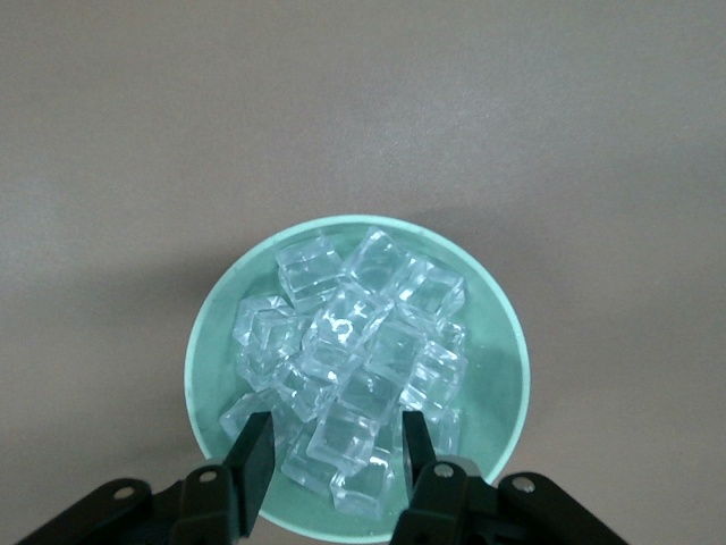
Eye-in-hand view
Please tell me the depth of the spot at pixel (356,221) as seen from the camera. Tell me briefly.
Estimated at 15.7 cm.
how far between the spot at pixel (453,267) and the spot at pixel (516,504)
Answer in a sentence.
My estimate is 8.9 cm.
Camera-to-spot at pixel (356,91) range? Tell me briefly.
Estimated at 20.3 cm.
